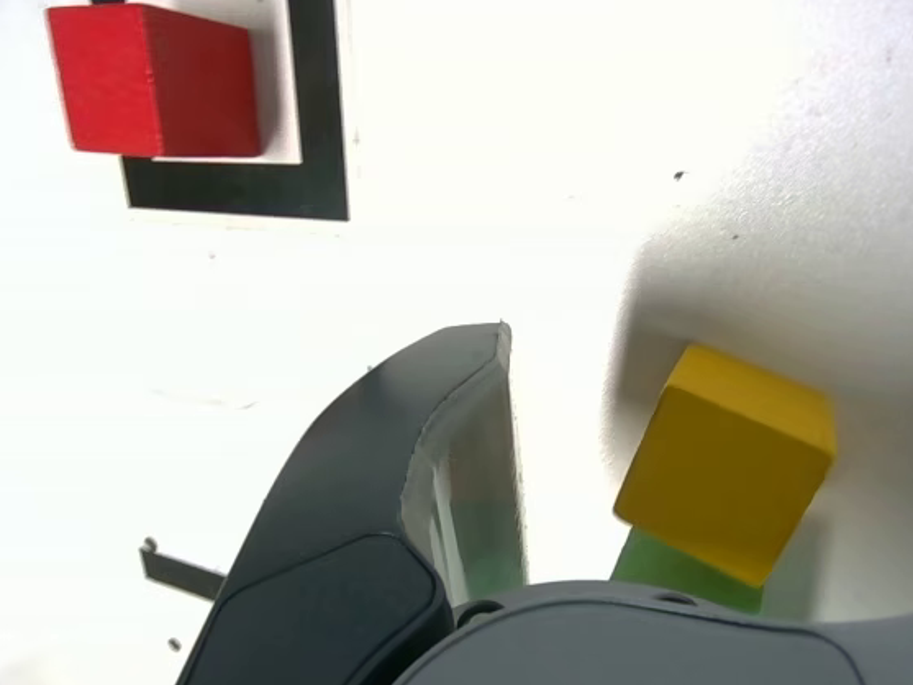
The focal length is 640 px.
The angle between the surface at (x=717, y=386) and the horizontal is 89 degrees.
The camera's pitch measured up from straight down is 32 degrees.
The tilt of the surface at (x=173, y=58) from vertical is 1 degree.
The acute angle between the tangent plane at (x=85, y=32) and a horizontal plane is 3 degrees.
